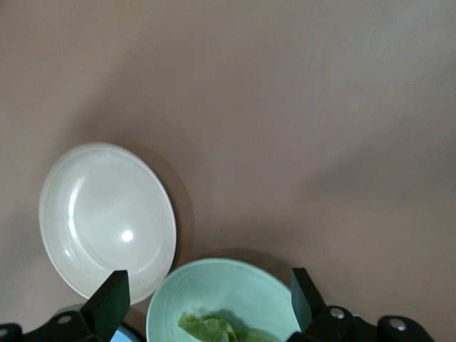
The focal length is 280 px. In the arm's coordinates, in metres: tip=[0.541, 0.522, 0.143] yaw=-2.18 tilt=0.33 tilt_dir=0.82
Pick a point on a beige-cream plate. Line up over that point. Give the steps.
Beige-cream plate: at (107, 214)
Spot straight below the gripper: (260, 218)
Gap right in the picture ≈ -0.196 m
Gap up in the picture ≈ -0.006 m
Picture right, in the arm's axes = (cos(yaw), sin(yaw)) = (cos(-2.18), sin(-2.18)) = (-0.572, -0.820)
Picture up, in the arm's axes = (-sin(yaw), cos(yaw)) = (0.820, -0.572)
Move = gap right × picture right + gap up × picture up = -0.196 × (-0.572, -0.820) + (-0.006) × (0.820, -0.572) = (0.107, 0.164) m
Target = tip + move = (0.541, 0.522) + (0.107, 0.164) = (0.648, 0.686) m
Distance to move = √(0.107² + 0.164²) = 0.196 m
Lined up before moving (within 0.02 m)? 0.196 ≥ 0.02, so no
